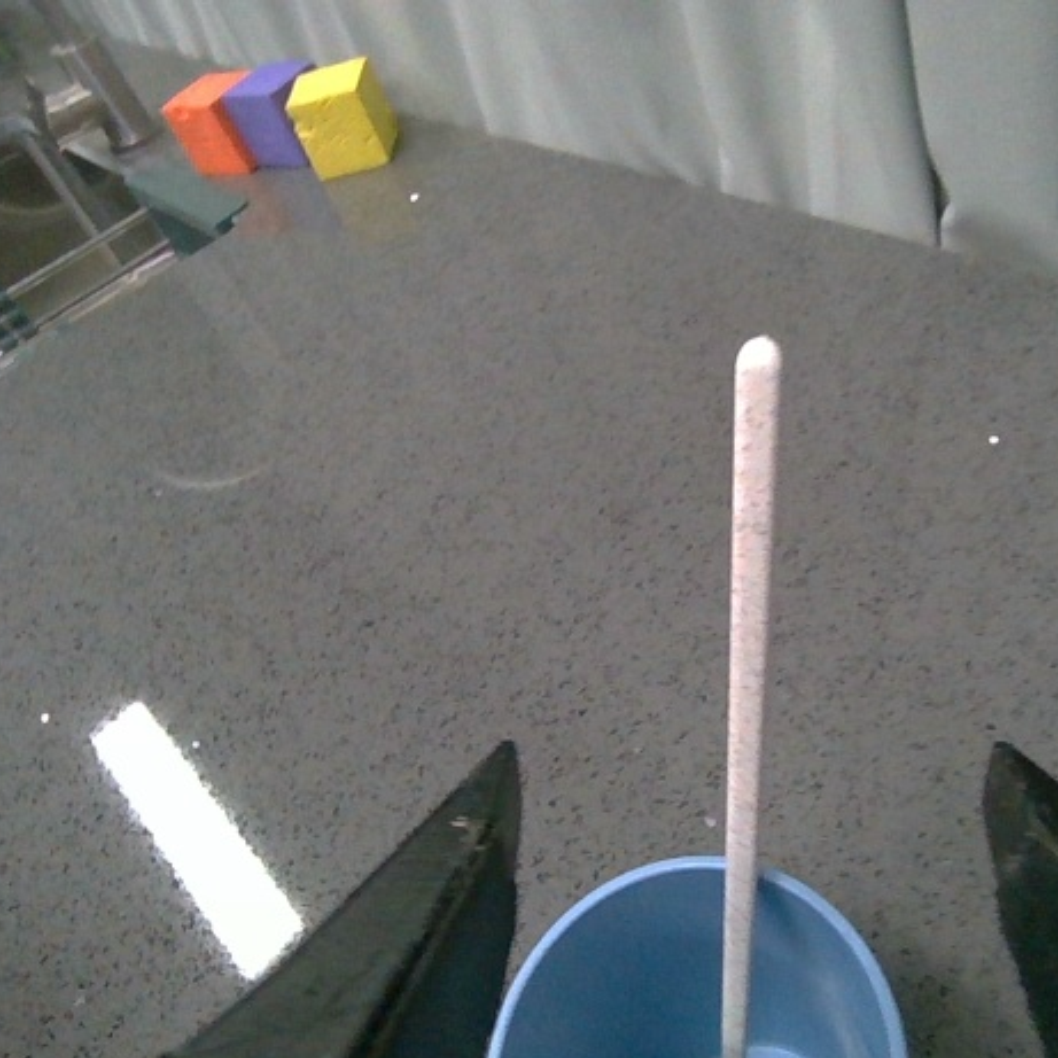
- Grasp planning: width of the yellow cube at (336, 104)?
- My estimate is 7 cm.
